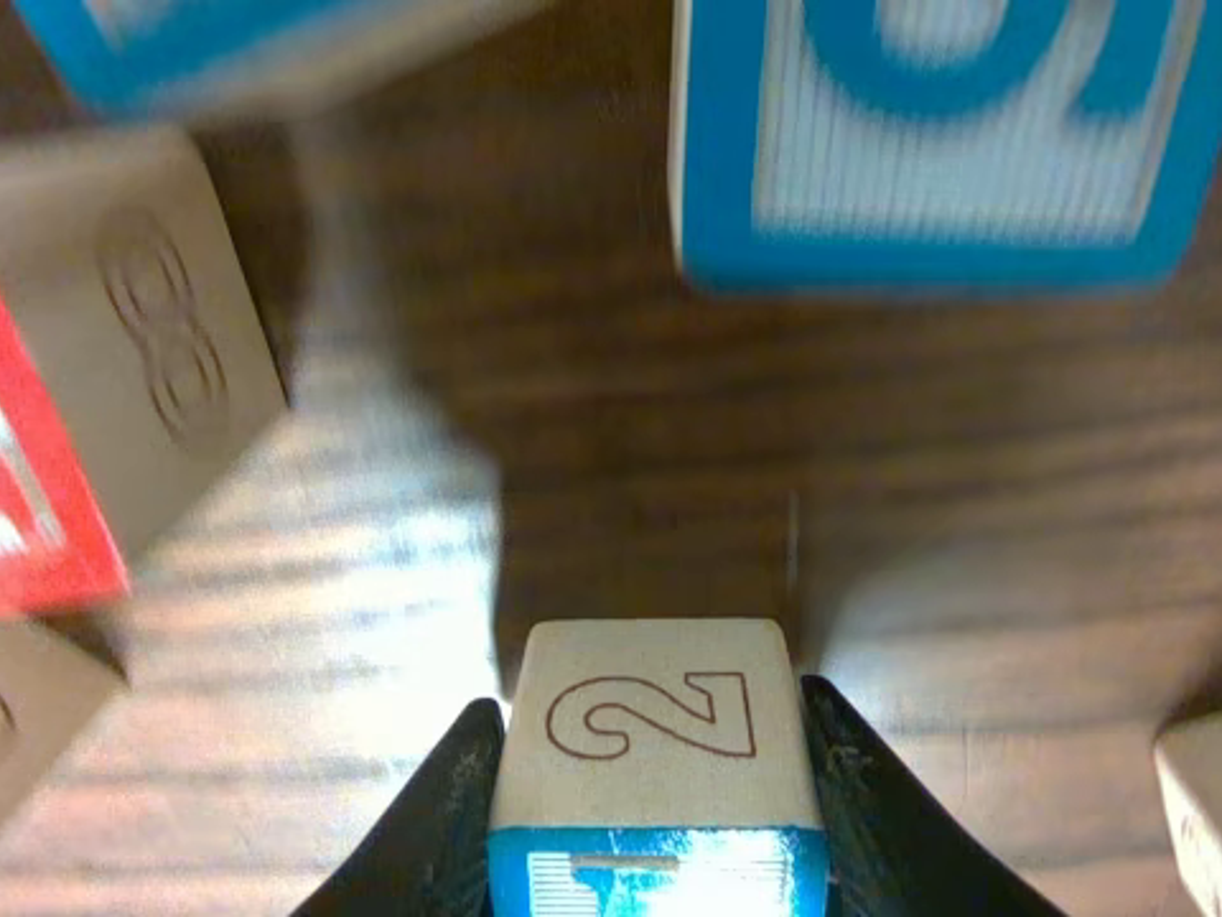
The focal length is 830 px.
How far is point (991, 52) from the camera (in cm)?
4.3
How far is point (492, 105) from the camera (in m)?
0.07
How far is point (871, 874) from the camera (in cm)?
6.3
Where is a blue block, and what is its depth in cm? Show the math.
Location: (927, 141)
Edges: (673, 145), (1220, 145)
Size in the image = 1220 - 673 = 547 px
Real size: about 3.0 cm
Depth = focal length * real size / size in the image = 830 * 3.0 / 547 = 4.6 cm
